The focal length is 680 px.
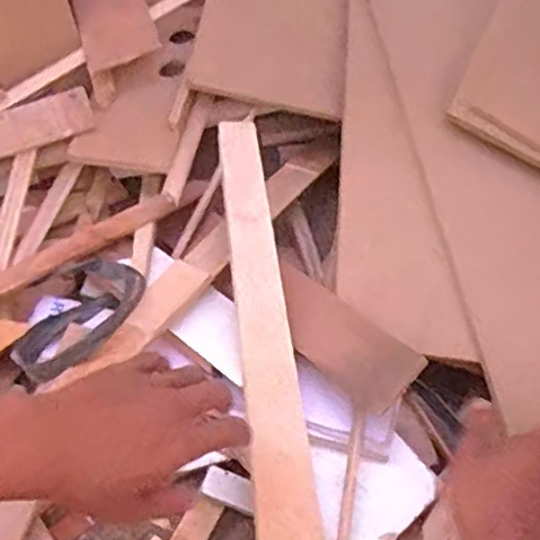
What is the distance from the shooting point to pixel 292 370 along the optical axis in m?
0.581

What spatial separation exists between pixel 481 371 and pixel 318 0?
445 millimetres

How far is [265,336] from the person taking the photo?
1.931ft

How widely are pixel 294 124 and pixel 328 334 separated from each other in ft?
1.055

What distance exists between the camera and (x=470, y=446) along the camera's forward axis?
49.2 cm

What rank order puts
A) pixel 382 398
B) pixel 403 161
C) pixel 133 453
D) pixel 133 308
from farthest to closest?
pixel 403 161, pixel 133 308, pixel 382 398, pixel 133 453

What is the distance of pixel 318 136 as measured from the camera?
2.620ft

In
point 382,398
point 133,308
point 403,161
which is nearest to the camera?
point 382,398

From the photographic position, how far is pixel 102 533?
24.08 inches

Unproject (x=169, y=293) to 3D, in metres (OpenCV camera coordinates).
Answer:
(-0.092, 0.022, 0.622)

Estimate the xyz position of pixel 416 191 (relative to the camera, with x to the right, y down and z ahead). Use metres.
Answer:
(0.145, -0.078, 0.670)

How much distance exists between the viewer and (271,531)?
0.547 m

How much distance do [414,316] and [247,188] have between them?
0.628 ft

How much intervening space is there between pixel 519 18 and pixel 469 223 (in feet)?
0.910

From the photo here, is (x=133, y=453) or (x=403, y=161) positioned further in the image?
(x=403, y=161)

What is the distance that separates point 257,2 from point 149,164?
22.8 centimetres

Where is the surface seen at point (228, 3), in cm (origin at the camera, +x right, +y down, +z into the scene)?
(-4.7, -30.0, 76.1)

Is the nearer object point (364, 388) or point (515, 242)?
point (364, 388)

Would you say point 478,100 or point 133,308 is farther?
point 478,100

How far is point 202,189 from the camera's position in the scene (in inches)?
28.99

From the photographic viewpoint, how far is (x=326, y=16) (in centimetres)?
75.3

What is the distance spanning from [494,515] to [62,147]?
544 millimetres

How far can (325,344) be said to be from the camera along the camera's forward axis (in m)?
0.579
